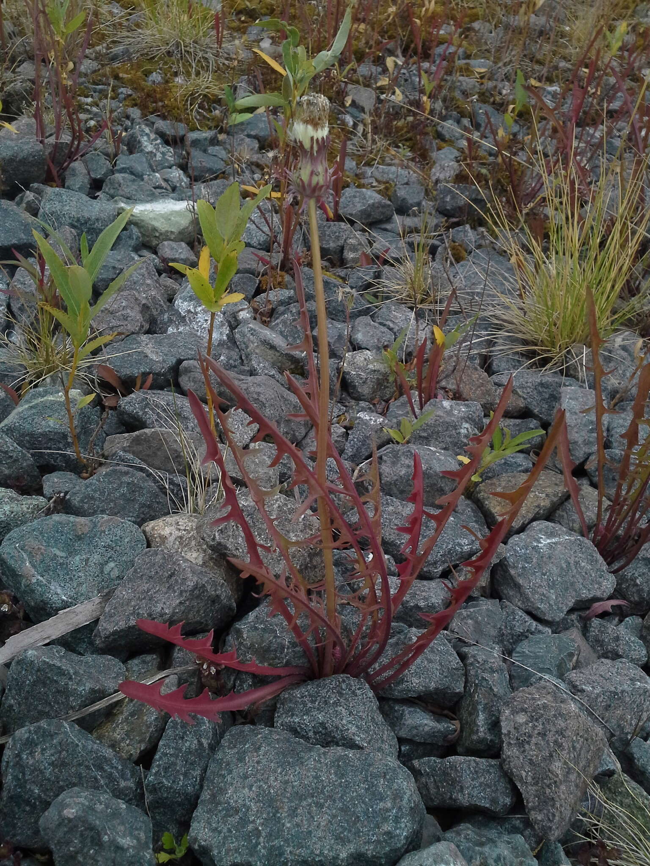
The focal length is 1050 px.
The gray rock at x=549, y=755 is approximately 4.1 cm in width.
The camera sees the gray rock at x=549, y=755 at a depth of 41.3 cm.
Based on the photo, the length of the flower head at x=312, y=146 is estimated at 3.4 cm.
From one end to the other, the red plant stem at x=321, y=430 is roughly 17.5 cm.
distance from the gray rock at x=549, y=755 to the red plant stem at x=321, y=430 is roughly 15.8 cm
